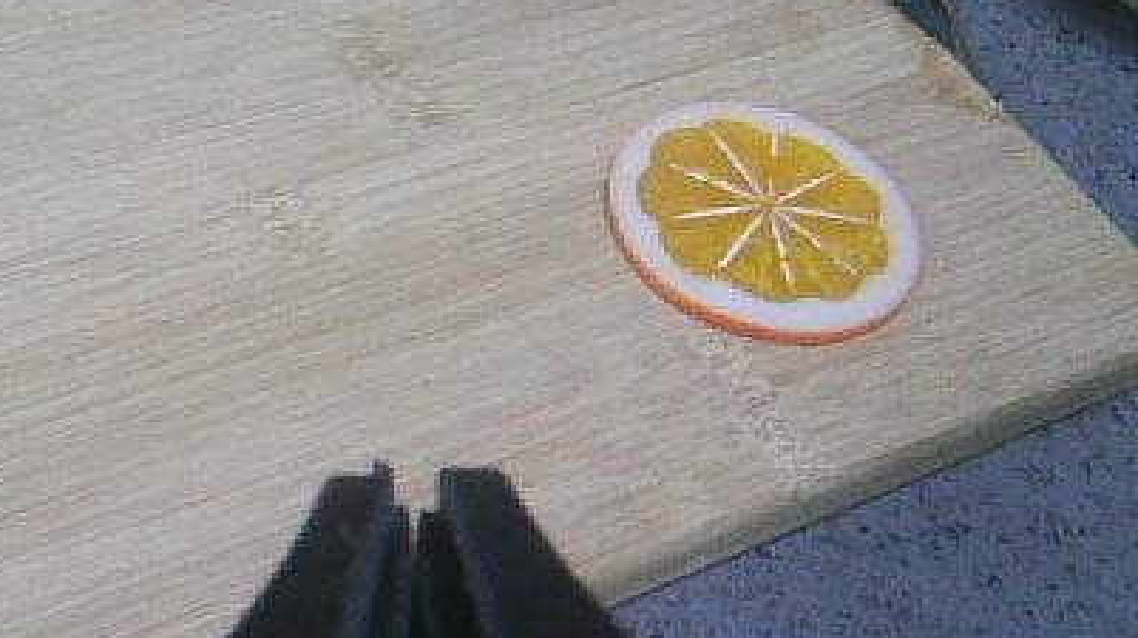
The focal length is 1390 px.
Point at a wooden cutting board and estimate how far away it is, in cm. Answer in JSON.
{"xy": [55, 160], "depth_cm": 25.9}
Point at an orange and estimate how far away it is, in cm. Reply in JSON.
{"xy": [747, 211], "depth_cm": 26.0}
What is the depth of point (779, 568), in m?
0.237
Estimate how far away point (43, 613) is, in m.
0.204
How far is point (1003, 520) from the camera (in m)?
0.247
